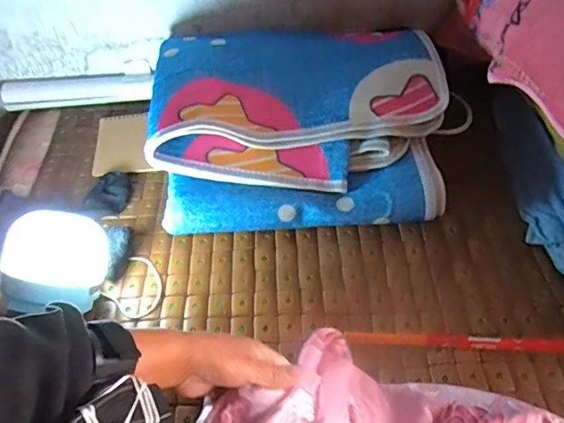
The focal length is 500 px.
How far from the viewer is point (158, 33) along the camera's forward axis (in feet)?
3.08

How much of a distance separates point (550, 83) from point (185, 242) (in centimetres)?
55.0

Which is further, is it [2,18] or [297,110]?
[2,18]

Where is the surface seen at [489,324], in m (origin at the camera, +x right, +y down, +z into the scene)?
(0.275, 0.150, 0.667)

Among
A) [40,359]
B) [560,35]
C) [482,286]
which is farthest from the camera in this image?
[482,286]

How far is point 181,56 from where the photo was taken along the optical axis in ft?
2.76

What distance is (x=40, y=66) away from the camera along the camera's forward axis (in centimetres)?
98.1

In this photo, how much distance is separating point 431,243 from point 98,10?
71.5 cm

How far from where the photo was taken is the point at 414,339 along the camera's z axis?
25.92 inches

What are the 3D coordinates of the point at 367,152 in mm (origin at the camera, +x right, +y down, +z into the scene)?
(130, -89, 759)

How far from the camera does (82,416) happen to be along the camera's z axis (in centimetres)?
32.8

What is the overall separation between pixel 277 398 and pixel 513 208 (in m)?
0.56

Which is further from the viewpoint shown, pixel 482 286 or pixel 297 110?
pixel 297 110

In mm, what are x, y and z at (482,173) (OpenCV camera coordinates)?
(351, -67, 880)

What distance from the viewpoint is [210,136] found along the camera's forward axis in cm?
75.7

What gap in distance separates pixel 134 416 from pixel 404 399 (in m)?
0.34

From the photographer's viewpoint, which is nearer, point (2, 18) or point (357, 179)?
point (357, 179)

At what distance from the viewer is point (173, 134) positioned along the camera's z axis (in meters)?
0.72

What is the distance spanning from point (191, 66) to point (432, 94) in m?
0.39

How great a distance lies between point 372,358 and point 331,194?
0.783ft

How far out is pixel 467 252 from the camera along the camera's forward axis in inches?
29.25

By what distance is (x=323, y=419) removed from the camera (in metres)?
0.46

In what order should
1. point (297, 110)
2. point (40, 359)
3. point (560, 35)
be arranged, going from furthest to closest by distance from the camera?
point (297, 110) → point (560, 35) → point (40, 359)
